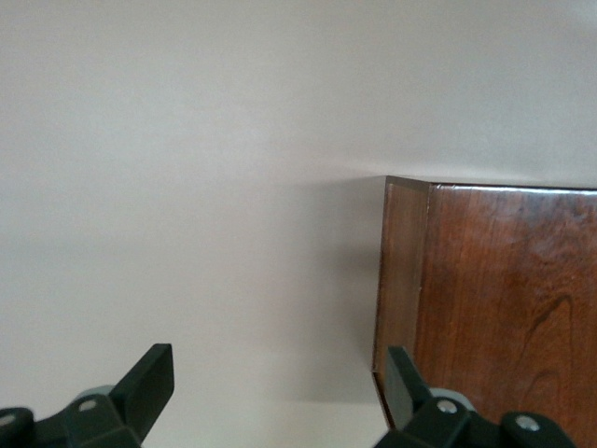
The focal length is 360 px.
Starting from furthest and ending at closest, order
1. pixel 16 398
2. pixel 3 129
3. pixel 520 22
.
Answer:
1. pixel 16 398
2. pixel 3 129
3. pixel 520 22

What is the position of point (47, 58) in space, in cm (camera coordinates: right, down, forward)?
(-39.8, -26.6, 56.2)

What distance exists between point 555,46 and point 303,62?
0.381 metres

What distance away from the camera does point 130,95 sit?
0.568m

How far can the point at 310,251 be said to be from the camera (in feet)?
1.983

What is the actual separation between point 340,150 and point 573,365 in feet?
1.336

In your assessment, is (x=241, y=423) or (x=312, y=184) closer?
(x=312, y=184)

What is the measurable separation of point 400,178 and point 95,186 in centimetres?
48.7

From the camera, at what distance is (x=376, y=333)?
612 millimetres

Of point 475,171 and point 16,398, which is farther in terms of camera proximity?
point 16,398

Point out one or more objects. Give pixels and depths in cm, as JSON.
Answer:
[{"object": "box", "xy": [494, 308], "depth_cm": 39.1}]

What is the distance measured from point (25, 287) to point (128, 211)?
235mm

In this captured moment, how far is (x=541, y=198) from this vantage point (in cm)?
37.0

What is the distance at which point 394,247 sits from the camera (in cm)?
51.3

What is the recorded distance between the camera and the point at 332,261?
0.607m

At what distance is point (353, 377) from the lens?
0.641m

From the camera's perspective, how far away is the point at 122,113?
0.573 metres

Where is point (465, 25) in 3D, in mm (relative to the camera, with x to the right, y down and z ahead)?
(247, -305, 540)
